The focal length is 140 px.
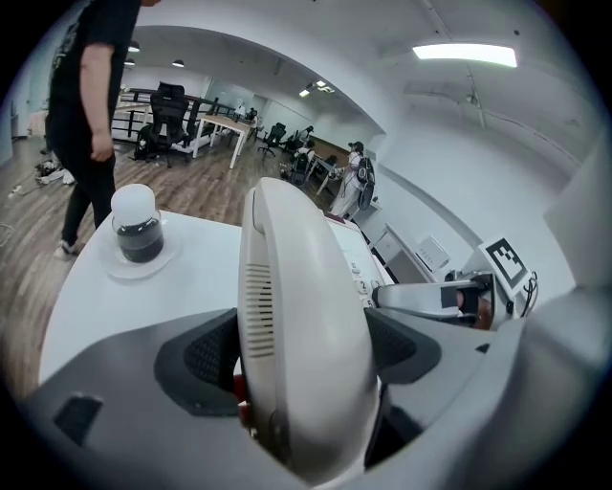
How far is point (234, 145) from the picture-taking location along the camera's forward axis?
3.283 metres

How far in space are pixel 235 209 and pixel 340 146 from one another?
4.102 metres

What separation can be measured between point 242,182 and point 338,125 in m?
4.452

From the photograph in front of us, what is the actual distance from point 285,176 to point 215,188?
1.968 metres

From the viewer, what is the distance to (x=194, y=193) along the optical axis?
4.371 ft

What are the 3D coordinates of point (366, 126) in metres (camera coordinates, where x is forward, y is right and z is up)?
(3.185, 1.691, 3.159)

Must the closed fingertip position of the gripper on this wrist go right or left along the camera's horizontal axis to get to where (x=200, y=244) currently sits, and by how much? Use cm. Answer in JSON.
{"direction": "left", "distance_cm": 20.2}

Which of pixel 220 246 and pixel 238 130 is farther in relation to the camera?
pixel 238 130

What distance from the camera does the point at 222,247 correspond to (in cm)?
25.6

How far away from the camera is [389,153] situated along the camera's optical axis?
2.436 meters

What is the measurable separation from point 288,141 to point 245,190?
16.554 feet

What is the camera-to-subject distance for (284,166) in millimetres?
3894

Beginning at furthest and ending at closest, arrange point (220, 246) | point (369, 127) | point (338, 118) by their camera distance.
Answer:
1. point (338, 118)
2. point (369, 127)
3. point (220, 246)

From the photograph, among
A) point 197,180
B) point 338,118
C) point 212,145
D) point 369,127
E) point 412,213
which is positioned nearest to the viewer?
point 197,180

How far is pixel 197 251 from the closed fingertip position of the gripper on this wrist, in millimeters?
231

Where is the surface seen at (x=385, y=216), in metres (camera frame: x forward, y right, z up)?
(2.519, 1.531, 0.465)

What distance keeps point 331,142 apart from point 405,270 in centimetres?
472.4

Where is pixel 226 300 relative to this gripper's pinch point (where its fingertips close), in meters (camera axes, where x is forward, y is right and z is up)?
(0.088, -0.131, -0.038)

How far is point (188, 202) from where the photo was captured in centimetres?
120.6

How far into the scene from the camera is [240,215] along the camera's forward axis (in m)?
1.487

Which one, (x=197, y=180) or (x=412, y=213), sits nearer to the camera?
(x=197, y=180)

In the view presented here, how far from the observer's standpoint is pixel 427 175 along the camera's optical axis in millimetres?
1793

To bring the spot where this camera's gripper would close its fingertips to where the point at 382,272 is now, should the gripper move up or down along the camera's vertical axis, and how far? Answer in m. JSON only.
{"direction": "down", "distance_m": 0.074}

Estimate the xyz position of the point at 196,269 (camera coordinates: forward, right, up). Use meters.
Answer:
(0.201, -0.177, -0.046)

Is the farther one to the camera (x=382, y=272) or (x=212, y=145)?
(x=212, y=145)

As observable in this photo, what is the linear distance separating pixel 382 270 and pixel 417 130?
10.281ft

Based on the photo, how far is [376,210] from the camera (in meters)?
2.716
